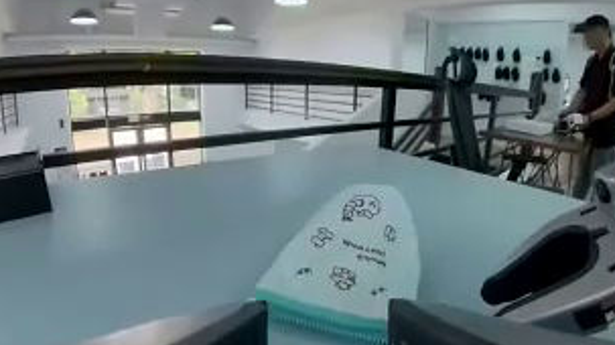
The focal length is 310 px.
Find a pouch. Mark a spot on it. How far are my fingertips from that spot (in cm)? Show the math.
Where the fingertips would meet: pixel (358, 294), depth ~ 11.0 cm
Pouch: pixel (350, 252), depth ~ 28.0 cm
Ahead = object depth - fingertip depth = 28.0 - 11.0 = 17.0 cm
Right of the fingertips ~ 0.4 cm
Down from the fingertips ~ 4.0 cm
Total distance = sqrt(ahead**2 + right**2 + down**2) = sqrt(17.0**2 + 0.4**2 + 4.0**2) = 17.5 cm
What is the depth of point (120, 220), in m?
0.410
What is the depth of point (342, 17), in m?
5.548
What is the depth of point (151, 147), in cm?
75.3
